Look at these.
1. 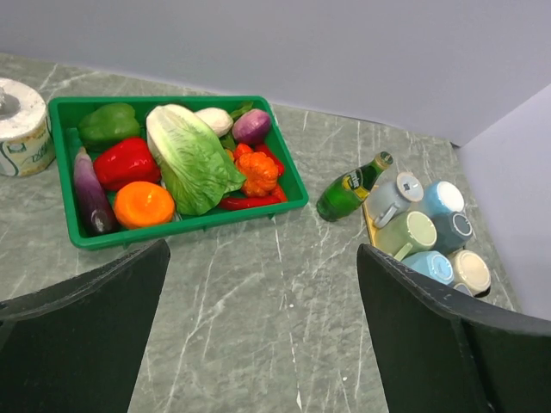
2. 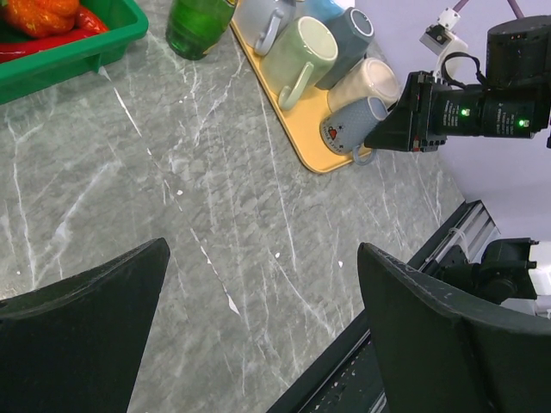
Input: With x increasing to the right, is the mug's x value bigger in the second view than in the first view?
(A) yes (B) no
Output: B
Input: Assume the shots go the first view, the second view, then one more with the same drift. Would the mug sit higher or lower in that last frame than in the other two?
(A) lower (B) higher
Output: B
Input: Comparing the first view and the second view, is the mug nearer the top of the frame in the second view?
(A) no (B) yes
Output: B
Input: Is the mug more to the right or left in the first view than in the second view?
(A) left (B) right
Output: B
